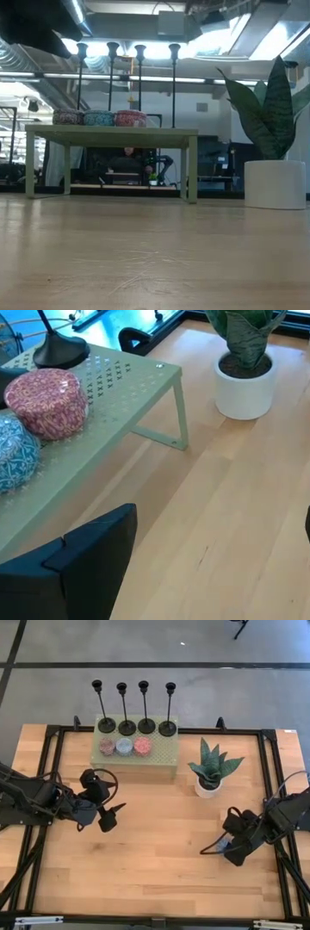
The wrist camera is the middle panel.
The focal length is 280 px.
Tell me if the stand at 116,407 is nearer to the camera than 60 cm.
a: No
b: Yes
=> b
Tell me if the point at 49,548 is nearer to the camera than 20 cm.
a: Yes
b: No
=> a
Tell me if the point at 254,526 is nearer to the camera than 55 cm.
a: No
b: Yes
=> b
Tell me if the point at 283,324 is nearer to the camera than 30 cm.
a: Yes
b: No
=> b
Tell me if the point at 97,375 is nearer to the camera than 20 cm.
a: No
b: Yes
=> a
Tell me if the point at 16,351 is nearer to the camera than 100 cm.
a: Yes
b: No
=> b
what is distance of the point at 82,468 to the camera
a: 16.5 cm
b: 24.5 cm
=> b
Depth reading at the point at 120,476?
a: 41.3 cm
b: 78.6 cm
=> a
